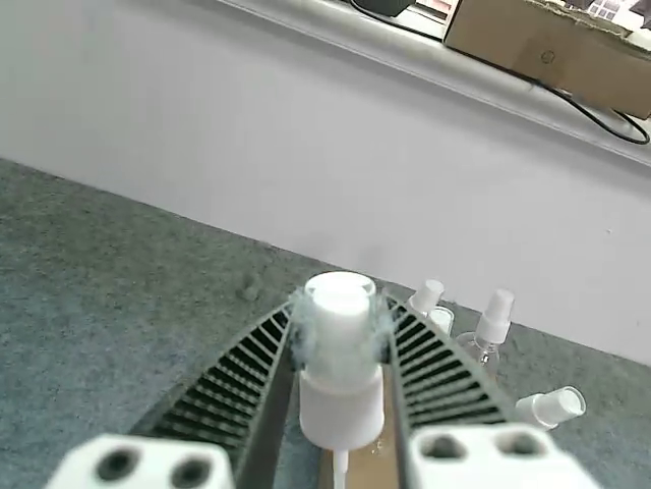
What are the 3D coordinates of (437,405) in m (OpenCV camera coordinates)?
(0.022, 0.031, 0.089)

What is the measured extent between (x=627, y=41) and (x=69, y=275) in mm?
493

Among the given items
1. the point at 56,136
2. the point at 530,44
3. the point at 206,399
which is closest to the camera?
the point at 206,399

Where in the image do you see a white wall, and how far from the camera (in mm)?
(204,122), 464 mm

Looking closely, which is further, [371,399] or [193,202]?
[193,202]

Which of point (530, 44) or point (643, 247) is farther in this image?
point (643, 247)

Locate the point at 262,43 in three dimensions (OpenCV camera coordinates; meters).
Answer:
(-0.056, -0.180, 0.414)

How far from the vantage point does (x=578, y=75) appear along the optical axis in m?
0.362

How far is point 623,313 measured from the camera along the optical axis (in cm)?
55.0

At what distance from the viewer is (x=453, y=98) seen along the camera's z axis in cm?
42.3

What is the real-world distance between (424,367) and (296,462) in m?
0.281

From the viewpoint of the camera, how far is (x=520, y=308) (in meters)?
0.559

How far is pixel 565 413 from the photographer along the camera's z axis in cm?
28.2

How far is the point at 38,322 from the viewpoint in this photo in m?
0.364

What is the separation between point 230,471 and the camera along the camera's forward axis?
0.075m

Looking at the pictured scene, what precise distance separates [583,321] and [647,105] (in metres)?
0.290

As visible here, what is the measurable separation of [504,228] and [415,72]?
208 millimetres

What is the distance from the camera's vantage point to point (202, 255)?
0.486m
